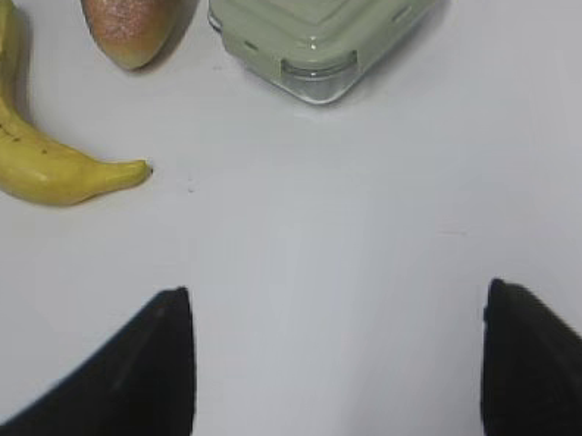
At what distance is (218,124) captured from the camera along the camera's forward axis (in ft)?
1.48

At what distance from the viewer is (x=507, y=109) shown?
43.2 centimetres

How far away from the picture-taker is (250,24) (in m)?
0.42

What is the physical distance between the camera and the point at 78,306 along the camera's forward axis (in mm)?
393

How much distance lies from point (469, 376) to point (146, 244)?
0.616 ft

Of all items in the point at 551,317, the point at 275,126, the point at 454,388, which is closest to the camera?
the point at 551,317

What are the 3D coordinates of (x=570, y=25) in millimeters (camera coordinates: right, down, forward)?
(186, -128, 464)

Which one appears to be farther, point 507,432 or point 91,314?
point 91,314

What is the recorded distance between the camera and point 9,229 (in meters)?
0.42

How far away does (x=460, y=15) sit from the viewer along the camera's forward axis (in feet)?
1.57

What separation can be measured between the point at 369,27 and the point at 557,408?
0.35m

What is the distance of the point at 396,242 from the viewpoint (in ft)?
1.28

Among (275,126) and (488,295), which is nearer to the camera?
(488,295)

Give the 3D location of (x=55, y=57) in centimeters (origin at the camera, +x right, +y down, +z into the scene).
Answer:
(-15.8, -10.8, 49.5)

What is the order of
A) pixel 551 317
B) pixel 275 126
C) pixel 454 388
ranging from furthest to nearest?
pixel 275 126
pixel 454 388
pixel 551 317

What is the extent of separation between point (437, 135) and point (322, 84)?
0.250ft

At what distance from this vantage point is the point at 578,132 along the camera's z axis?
0.42m

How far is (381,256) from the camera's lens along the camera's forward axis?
38.8 centimetres

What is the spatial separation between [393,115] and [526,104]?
0.271 ft

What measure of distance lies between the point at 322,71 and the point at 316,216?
8.2cm

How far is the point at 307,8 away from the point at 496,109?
0.13 meters

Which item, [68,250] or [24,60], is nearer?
[68,250]

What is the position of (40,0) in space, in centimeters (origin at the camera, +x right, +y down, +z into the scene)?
(-17.8, -15.6, 52.7)
